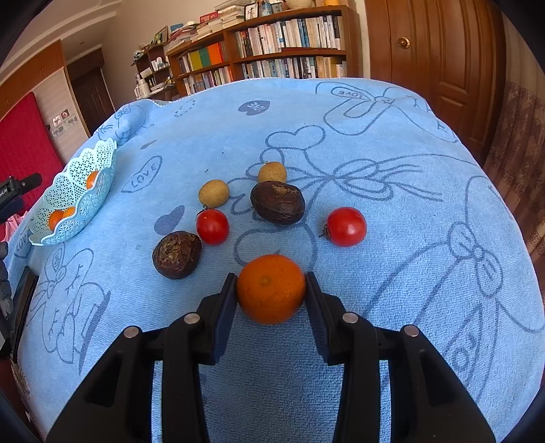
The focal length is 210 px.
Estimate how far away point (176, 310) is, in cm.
12.7
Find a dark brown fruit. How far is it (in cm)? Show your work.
Pixel: (279, 202)
Opposite edges: (250, 195), (304, 210)
Size in pixels = √((304 − 250)² + (210 − 195)²) = 56 px
Physical size ≈ 4.2 cm
Depth = focal length × physical size / size in pixels = 210 × 4.2 / 56 = 15.8 cm
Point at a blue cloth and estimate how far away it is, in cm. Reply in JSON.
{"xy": [441, 260], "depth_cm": 11.5}
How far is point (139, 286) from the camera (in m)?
0.143
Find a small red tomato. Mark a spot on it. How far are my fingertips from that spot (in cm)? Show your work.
Where the fingertips would meet: pixel (272, 282), depth ≈ 12.9 cm
Small red tomato: pixel (213, 225), depth ≈ 14.8 cm
Ahead = object depth − fingertip depth = 14.8 − 12.9 = 1.9 cm
Right of the fingertips ≈ -4.3 cm
Down from the fingertips ≈ -3.6 cm
Distance = √(ahead² + right² + down²) = √(1.9² + (-4.3)² + (-3.6)²) = 5.9 cm
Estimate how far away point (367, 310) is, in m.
0.109
